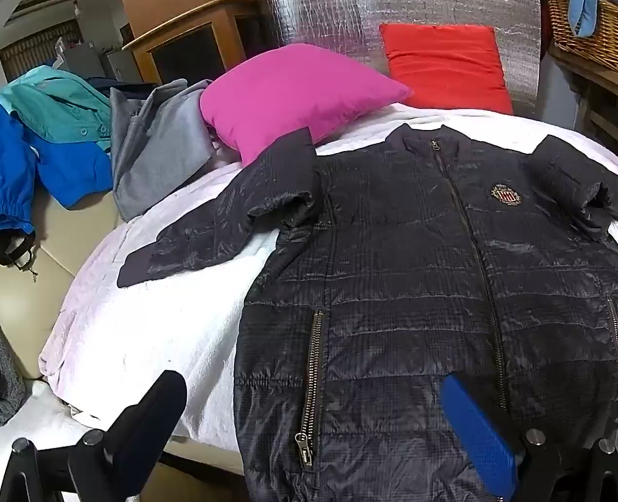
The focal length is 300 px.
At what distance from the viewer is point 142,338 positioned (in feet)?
1.029

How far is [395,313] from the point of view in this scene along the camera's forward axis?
0.237 meters

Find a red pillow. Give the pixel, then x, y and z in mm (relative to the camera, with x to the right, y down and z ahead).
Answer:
[449,66], at (411, -565, 708)

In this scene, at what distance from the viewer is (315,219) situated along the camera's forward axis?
0.360m

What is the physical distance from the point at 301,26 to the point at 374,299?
1045mm

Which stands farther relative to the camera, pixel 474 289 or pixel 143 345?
pixel 143 345

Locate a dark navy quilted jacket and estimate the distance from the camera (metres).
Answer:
(434, 303), 0.233 metres

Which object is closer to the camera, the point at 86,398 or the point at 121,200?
the point at 86,398

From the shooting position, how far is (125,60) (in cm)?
305.9

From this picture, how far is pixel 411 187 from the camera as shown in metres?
0.379

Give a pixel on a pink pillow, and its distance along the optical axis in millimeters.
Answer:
(297, 93), 519 millimeters

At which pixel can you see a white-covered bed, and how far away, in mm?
(156,323), 324 mm

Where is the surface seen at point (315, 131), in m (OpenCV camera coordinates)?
(0.011, -0.216, 0.512)

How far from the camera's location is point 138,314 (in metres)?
0.342

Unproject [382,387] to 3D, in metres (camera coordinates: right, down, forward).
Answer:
(0.053, 0.097, 0.195)

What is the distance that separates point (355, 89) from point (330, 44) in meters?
0.576

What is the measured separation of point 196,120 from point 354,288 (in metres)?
0.531

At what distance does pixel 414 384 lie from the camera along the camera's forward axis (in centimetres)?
18.8

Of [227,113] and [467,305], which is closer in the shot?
[467,305]

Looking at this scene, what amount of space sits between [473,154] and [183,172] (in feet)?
1.751

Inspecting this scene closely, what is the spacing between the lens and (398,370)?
200 mm
